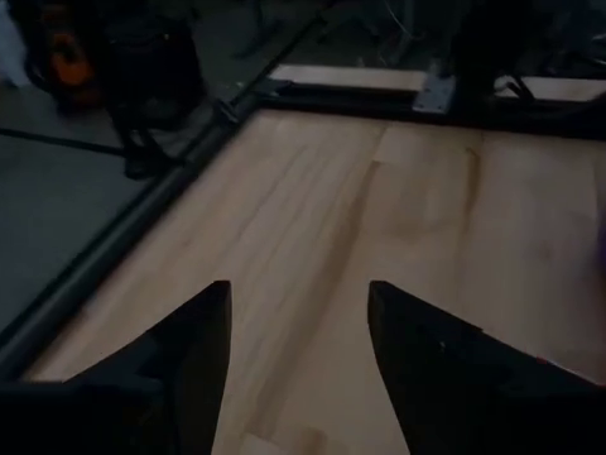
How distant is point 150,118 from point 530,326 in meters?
2.425

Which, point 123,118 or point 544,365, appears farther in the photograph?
point 123,118

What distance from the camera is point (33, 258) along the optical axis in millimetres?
1756

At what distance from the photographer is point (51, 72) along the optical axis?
266.7cm

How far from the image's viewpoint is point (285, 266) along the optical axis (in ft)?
1.597

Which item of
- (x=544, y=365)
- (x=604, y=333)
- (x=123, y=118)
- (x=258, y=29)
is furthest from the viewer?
(x=258, y=29)

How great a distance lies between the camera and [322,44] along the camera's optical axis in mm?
3217

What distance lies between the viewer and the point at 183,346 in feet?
0.218

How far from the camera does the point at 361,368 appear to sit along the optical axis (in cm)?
38.8

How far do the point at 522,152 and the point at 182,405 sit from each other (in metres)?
0.645

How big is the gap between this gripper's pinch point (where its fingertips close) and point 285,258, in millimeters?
386

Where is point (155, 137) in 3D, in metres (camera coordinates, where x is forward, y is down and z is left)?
(2.421, -0.550, 0.897)

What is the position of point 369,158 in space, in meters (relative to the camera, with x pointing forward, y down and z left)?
(0.626, -0.103, -0.098)

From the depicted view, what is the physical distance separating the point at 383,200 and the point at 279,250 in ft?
0.519

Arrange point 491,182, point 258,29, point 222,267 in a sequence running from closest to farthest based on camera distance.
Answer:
point 222,267, point 491,182, point 258,29

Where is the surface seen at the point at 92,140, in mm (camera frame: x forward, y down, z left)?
(2486, -551, 1336)

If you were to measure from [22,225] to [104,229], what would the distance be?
0.476 m

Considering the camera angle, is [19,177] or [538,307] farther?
[19,177]

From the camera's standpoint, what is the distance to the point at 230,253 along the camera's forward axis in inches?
20.09

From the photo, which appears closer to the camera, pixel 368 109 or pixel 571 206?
pixel 571 206

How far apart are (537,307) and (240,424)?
0.307 meters

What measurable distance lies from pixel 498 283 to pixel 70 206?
2112mm

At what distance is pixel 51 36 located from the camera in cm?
253.1

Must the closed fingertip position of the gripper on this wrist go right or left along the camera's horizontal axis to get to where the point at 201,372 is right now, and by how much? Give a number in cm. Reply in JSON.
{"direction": "left", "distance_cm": 1.9}

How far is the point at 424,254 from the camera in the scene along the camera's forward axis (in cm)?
48.3

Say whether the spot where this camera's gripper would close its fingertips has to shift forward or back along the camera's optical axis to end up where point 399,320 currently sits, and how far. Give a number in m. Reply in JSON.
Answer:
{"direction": "back", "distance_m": 0.022}

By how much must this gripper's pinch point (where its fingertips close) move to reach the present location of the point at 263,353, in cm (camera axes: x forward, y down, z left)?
(29.7, 10.6, 4.1)
